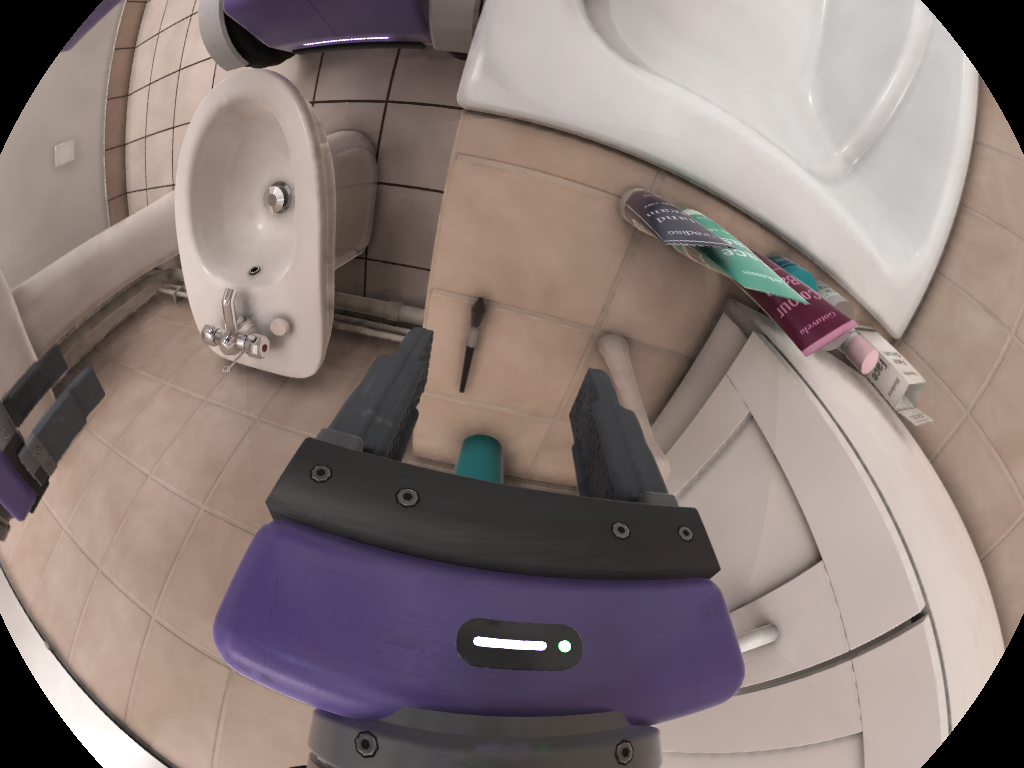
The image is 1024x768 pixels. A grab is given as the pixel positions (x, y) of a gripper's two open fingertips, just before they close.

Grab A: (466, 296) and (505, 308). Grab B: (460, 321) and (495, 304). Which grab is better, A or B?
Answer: B

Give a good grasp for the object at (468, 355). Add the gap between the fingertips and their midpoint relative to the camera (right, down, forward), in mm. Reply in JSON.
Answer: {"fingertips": [[455, 343], [489, 344]], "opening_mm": 42, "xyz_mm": [-47, -48, 399]}

